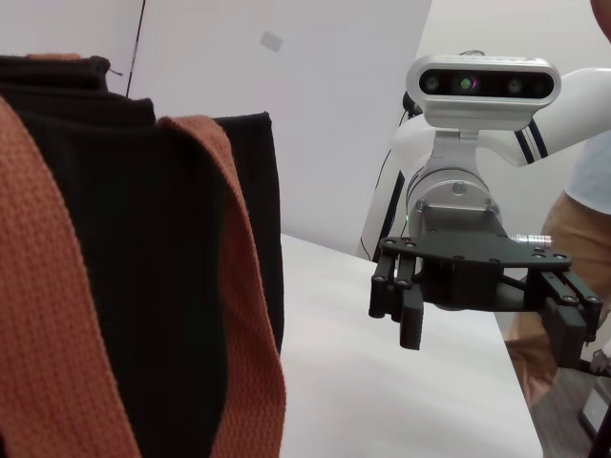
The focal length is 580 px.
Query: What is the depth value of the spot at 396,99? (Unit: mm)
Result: 790 millimetres from the camera.
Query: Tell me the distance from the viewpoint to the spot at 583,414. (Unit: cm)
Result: 184.6 centimetres.
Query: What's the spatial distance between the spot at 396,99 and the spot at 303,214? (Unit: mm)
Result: Around 206 millimetres, point to point.
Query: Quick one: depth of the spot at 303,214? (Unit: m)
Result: It's 0.845 metres away.
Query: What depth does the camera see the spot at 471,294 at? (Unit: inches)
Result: About 11.9 inches from the camera.
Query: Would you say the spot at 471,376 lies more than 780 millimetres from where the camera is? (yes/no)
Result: No
